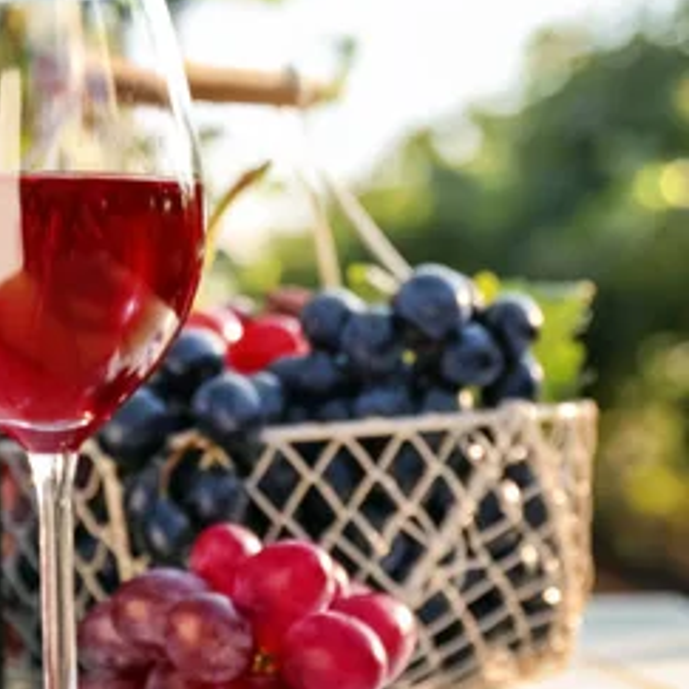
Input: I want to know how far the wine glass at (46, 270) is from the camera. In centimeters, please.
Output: about 102.9 cm
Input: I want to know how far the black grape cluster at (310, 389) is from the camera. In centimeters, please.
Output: about 121.5 cm
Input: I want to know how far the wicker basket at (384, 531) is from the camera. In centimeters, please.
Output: about 118.7 cm
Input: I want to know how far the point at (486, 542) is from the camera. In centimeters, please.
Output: about 121.8 cm
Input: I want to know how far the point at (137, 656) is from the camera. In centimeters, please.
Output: about 110.7 cm
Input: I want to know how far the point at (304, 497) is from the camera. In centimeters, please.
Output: about 119.8 cm
